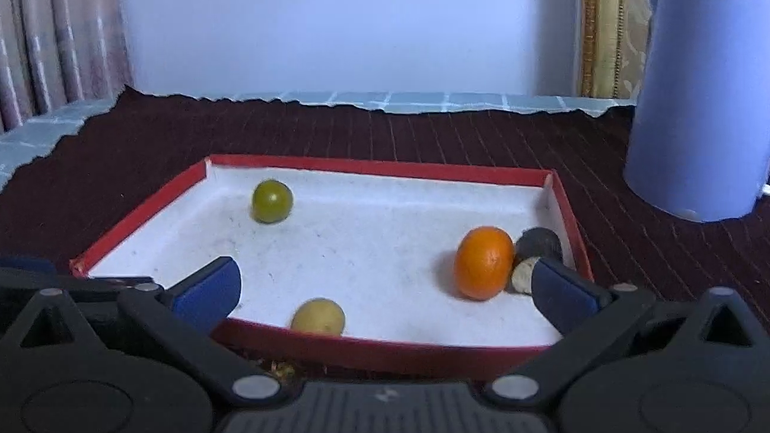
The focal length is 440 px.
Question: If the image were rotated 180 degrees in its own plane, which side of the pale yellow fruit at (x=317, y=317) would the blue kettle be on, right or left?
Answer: Left

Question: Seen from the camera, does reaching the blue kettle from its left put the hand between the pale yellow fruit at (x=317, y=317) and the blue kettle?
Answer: Yes

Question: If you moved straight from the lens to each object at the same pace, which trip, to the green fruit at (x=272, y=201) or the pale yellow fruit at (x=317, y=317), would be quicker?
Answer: The pale yellow fruit

